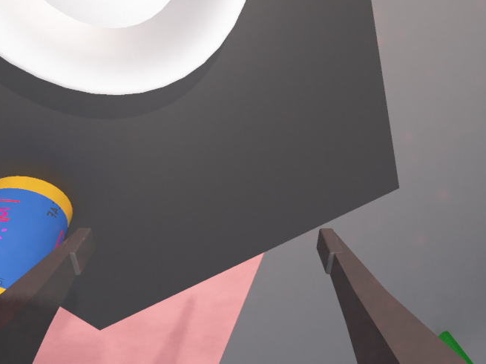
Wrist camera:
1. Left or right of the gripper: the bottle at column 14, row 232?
Left.
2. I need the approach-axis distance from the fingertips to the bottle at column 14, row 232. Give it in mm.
50 millimeters.
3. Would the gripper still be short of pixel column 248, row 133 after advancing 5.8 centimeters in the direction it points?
Yes.
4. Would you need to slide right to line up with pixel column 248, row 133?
Yes.
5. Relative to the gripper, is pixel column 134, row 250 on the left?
Yes.
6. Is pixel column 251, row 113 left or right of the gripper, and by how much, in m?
0.026 meters right.
